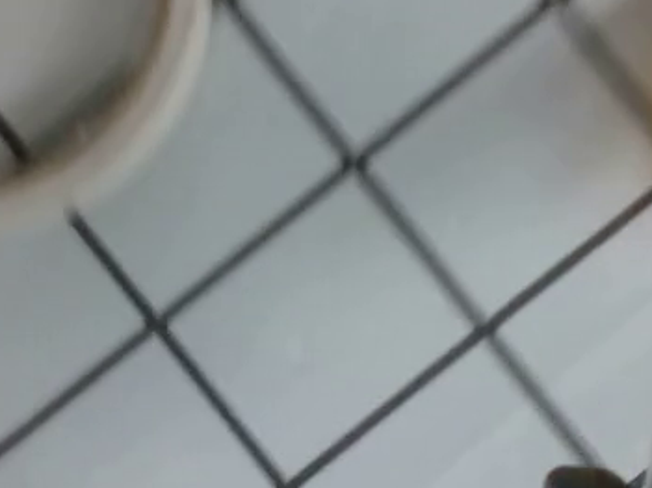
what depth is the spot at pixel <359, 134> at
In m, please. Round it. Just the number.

0.22

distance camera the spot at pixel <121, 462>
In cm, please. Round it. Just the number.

21

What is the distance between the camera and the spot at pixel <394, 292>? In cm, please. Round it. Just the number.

22

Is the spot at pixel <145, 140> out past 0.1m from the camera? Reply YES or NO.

YES

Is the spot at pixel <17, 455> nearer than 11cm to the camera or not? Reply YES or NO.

NO

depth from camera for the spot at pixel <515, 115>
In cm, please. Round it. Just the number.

22

